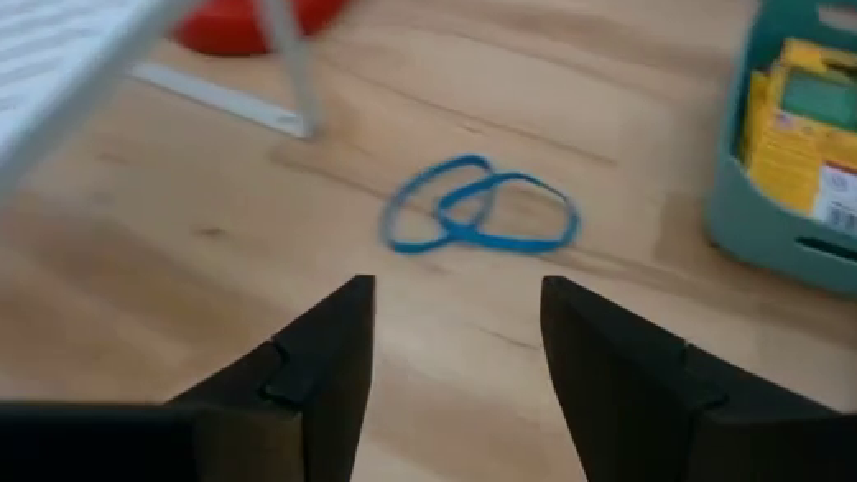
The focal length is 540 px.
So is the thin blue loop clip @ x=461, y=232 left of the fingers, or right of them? right
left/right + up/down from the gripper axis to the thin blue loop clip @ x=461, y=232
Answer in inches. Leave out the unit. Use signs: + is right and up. 0.7, -2.2
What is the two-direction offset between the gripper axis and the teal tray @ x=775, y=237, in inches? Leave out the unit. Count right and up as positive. 5.8, -1.5
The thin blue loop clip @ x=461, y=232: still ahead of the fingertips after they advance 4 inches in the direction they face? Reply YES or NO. YES
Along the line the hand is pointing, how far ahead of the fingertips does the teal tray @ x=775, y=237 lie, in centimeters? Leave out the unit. 11.3
